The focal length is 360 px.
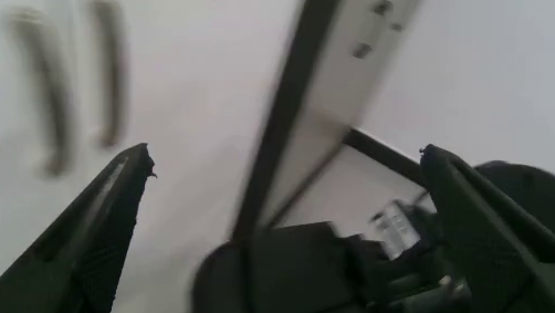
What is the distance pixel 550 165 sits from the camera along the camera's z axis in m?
1.15

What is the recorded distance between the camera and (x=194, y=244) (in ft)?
1.62

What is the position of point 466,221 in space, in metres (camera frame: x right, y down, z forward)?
(0.055, 0.019, 0.106)

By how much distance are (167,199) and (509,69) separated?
3.569 ft

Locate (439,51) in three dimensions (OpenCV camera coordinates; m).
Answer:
(0.487, -0.316, 1.120)

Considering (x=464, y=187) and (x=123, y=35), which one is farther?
(x=123, y=35)

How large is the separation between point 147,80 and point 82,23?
0.07 metres

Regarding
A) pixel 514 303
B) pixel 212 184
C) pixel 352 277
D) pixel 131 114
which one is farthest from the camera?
pixel 212 184

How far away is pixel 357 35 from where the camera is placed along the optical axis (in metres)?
0.68

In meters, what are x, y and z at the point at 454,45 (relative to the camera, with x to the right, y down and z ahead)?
(0.522, -0.325, 1.098)

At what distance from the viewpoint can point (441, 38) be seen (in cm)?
110.5

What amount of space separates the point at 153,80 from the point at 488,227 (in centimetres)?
28.1

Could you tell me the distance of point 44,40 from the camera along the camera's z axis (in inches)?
8.45

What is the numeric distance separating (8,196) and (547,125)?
4.354ft

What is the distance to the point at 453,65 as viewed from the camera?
1.12m

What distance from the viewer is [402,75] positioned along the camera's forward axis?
3.897 ft

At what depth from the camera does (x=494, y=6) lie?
1.02 metres

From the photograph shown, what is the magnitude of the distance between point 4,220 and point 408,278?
0.27 m

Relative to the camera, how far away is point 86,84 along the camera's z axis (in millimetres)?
252

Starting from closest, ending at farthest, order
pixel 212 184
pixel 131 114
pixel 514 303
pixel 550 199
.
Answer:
pixel 514 303 < pixel 550 199 < pixel 131 114 < pixel 212 184

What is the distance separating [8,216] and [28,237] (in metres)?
0.03

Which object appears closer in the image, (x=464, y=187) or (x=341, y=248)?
(x=464, y=187)

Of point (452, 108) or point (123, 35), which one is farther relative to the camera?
point (452, 108)
